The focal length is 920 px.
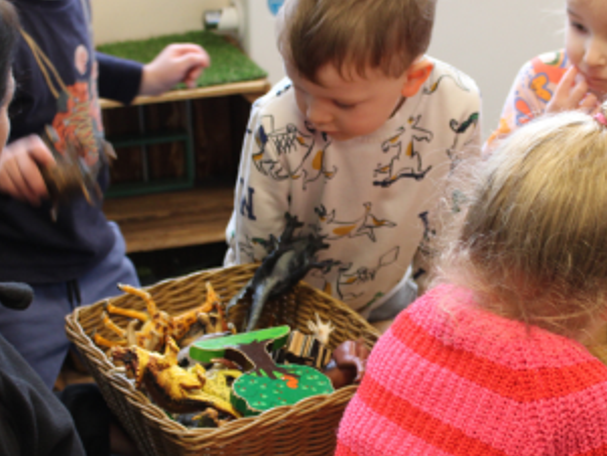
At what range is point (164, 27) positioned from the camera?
8.62 feet

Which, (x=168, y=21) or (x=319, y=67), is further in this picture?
(x=168, y=21)

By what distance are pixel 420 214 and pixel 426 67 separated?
0.75 ft

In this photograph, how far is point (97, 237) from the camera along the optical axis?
1646 mm

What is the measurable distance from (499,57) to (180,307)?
1.64m

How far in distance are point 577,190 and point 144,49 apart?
1.94m

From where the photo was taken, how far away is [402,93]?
1.31 m

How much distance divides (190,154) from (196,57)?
0.92 metres

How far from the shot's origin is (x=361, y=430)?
32.9 inches

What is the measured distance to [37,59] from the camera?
4.93 ft

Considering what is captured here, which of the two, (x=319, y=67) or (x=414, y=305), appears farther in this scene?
(x=319, y=67)

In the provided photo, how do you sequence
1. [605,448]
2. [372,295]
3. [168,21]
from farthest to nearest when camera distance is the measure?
[168,21] → [372,295] → [605,448]

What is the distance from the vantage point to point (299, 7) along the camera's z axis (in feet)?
3.91

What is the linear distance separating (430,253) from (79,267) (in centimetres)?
61

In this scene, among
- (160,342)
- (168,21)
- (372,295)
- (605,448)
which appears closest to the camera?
(605,448)

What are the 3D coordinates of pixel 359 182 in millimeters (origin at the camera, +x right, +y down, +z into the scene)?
(84, -67, 1368)

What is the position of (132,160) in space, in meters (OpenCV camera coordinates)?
(-0.49, -0.19, 2.74)

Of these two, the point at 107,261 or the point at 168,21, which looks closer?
the point at 107,261

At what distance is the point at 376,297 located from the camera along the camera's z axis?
1.45 metres

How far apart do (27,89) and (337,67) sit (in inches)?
21.9

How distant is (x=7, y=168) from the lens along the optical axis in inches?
49.9

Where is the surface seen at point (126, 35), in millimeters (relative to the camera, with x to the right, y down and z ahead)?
(-482, -529, 2609)

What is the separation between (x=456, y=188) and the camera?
0.87m
